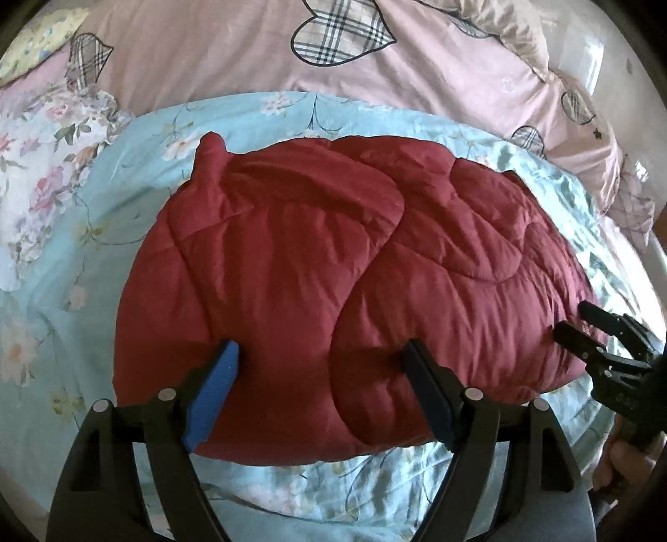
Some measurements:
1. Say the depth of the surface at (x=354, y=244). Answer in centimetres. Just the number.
15
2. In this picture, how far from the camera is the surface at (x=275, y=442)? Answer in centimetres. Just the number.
11
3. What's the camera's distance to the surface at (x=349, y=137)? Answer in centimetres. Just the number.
25
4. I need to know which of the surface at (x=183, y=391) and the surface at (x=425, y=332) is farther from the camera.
surface at (x=425, y=332)
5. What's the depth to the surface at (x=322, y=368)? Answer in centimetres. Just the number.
12
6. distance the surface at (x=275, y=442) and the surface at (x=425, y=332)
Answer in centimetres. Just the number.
10
